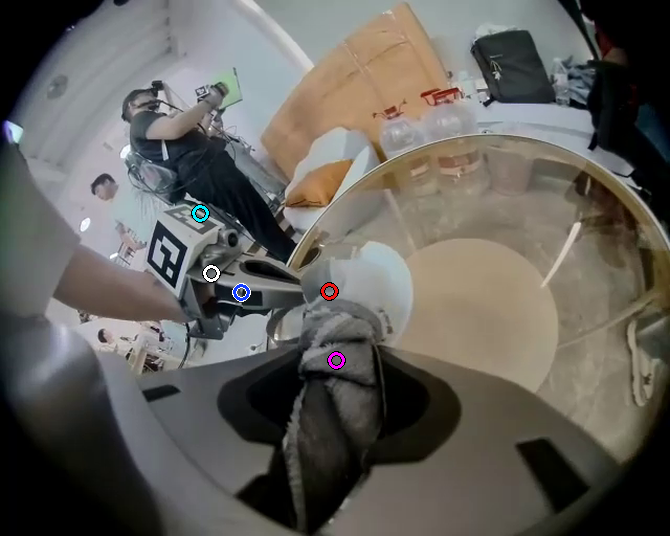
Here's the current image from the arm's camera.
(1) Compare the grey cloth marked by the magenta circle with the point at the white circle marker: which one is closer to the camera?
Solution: The grey cloth marked by the magenta circle
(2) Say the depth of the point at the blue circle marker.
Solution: 150 mm
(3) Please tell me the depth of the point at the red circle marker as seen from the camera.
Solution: 91 mm
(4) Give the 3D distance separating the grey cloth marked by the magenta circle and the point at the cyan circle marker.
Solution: 235 mm
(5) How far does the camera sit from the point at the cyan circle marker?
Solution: 163 mm
